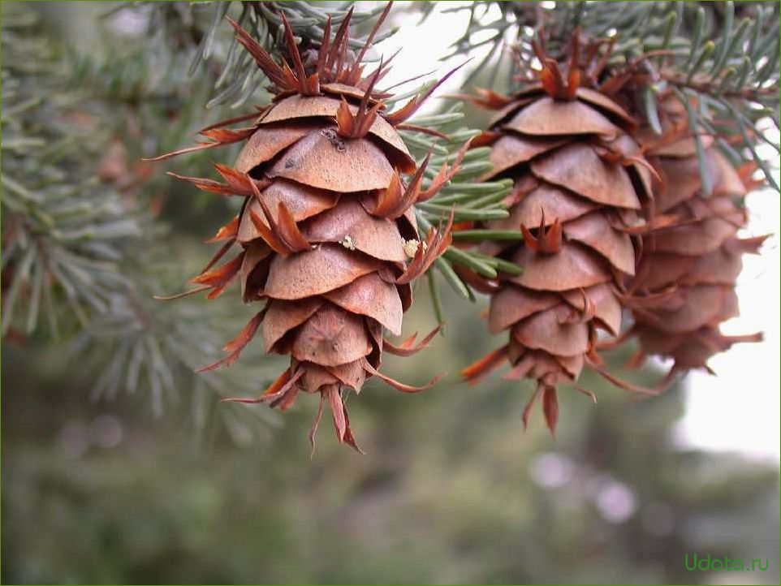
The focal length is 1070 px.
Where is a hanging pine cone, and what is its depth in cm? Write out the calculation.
Pixel: (322, 224)
Edges: (312, 445), (325, 26)
Apparent span = √((325 − 312)² + (445 − 26)²) = 419 px
Real span ≈ 6.9 cm
Depth = focal length × real span ÷ apparent span = 1070 × 6.9 ÷ 419 = 17.6 cm
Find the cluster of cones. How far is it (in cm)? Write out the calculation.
Pixel: (559, 203)
Edges: (161, 158), (758, 243)
Apparent span = √((758 − 161)² + (243 − 158)²) = 603 px
Real span ≈ 11.4 cm
Depth = focal length × real span ÷ apparent span = 1070 × 11.4 ÷ 603 = 20.2 cm
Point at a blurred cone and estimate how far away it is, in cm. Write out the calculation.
Pixel: (691, 249)
Edges: (681, 105), (683, 368)
Apparent span = √((683 − 681)² + (368 − 105)²) = 263 px
Real span ≈ 5.5 cm
Depth = focal length × real span ÷ apparent span = 1070 × 5.5 ÷ 263 = 22.4 cm
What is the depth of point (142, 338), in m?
0.278
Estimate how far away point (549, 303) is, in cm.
20.2
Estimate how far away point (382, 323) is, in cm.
17.2
